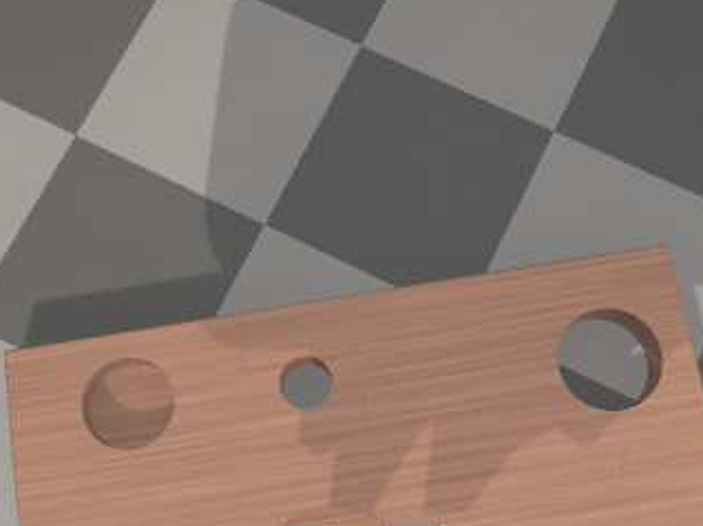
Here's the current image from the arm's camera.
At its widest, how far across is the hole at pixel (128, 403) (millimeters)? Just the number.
20
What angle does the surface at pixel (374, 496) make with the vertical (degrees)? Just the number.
90
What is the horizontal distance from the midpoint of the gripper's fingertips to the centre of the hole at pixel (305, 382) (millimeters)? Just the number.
41
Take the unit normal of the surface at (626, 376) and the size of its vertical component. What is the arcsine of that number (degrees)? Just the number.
90
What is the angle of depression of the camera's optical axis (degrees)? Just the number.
73
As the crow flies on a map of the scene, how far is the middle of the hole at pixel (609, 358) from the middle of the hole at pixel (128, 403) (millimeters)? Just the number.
102
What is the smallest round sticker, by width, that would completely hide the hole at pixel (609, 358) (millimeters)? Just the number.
22
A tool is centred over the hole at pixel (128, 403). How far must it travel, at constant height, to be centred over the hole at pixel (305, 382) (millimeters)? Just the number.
38
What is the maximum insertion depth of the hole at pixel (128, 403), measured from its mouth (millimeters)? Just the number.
7
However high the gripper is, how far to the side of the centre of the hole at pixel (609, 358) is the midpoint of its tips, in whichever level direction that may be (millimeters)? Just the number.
69
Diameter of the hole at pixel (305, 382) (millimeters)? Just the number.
11
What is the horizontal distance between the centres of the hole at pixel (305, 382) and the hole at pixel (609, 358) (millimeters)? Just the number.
64
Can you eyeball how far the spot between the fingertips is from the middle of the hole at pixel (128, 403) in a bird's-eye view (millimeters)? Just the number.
60
